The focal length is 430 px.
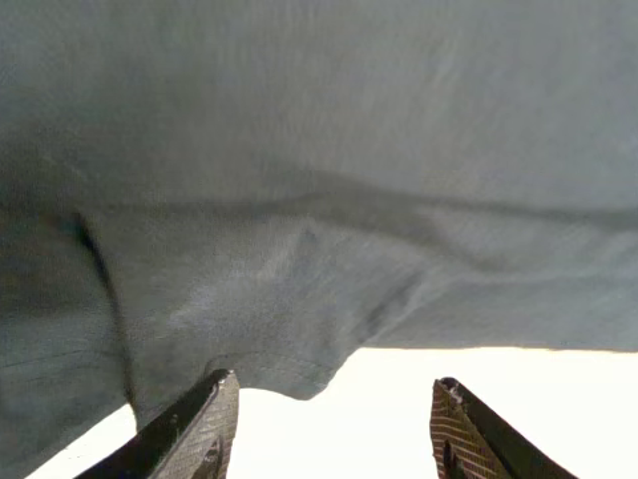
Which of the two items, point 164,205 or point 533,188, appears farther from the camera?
point 533,188

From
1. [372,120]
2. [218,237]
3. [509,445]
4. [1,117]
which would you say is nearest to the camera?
[509,445]

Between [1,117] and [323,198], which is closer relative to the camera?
[1,117]

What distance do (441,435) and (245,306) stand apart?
0.102 m

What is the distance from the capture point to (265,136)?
0.167 meters

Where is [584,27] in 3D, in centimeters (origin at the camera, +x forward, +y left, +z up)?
(23.9, -15.2, 12.2)

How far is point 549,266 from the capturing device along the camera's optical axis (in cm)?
24.7

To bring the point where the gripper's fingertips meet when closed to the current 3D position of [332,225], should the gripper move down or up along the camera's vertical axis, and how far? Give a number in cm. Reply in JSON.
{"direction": "up", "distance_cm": 4.0}

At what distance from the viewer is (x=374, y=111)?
0.186m

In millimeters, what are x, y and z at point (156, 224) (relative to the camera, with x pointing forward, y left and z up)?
(154, 57, 5)

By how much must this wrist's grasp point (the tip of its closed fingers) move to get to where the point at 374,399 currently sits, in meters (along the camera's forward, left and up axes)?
(0.107, -0.023, -0.042)

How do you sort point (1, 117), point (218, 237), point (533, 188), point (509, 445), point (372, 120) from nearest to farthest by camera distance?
point (509, 445), point (1, 117), point (218, 237), point (372, 120), point (533, 188)

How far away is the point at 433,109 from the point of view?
0.656 feet

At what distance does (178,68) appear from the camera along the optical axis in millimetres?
152

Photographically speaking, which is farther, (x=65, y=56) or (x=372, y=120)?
(x=372, y=120)

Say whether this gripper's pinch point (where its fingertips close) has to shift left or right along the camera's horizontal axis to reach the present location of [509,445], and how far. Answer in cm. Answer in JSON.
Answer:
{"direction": "right", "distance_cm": 2.5}

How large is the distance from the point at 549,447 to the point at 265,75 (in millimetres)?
275

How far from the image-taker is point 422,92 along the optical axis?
0.643 feet

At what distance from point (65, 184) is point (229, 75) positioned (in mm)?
67

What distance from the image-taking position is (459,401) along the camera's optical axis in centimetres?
7.7

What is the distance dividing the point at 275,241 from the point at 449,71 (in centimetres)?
11.6

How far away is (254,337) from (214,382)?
0.295ft

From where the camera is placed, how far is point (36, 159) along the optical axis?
5.41 inches

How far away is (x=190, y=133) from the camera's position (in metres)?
0.156

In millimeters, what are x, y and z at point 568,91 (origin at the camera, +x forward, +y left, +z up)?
(239, -142, 84)

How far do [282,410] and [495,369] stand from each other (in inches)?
4.94

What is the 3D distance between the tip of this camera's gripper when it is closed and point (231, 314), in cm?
8.3
